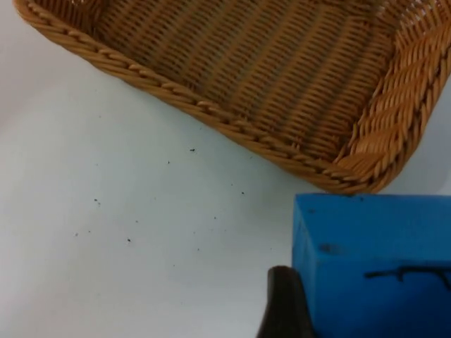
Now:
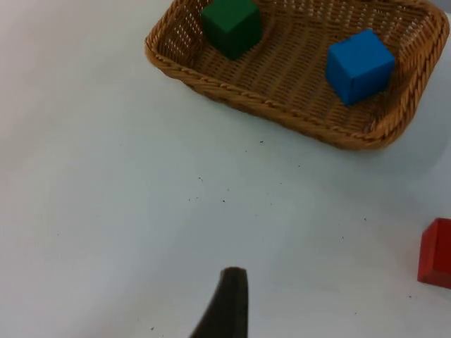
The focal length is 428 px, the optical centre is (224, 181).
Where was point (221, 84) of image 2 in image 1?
[131, 64]
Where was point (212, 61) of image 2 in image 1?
[128, 16]
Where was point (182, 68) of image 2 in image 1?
[70, 31]
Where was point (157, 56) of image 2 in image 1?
[31, 6]
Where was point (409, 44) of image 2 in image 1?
[413, 25]
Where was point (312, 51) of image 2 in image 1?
[276, 17]
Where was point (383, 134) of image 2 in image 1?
[371, 176]
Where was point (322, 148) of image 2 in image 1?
[278, 168]
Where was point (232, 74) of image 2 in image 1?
[157, 40]
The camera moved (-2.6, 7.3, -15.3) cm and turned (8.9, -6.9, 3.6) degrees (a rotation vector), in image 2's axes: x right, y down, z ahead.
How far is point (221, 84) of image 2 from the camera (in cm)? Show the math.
Match in image 1: (131, 64)
Lens distortion: small
Without the rotation = (131, 64) rotated by (-8.9, 6.9, -3.6) degrees = (181, 139)
Parallax in y = 139 - 84 = 55 px
Pixels from centre = 139 - 181 = -42 px
Depth = (focal length * move down - pixels from centre * move ahead) / parallax = (428 * 7.3 - (-42) * (-15.3)) / 55 = (3124.4 - 642.6) / 55 = 2481.8 / 55 = 45.1 cm
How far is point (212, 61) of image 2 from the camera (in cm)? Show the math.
Match in image 1: (128, 16)
Lens distortion: small
Without the rotation = (128, 16) rotated by (-8.9, 6.9, -3.6) degrees = (177, 95)
Parallax in x = 177 - 212 = -35 px
Pixels from centre = 177 - 224 = -47 px
Depth = (focal length * move right - pixels from centre * move ahead) / parallax = (428 * (-2.6) - (-47) * (-15.3)) / (-35) = (-1112.8 - 719.1) / (-35) = -1831.9 / (-35) = 52.3 cm
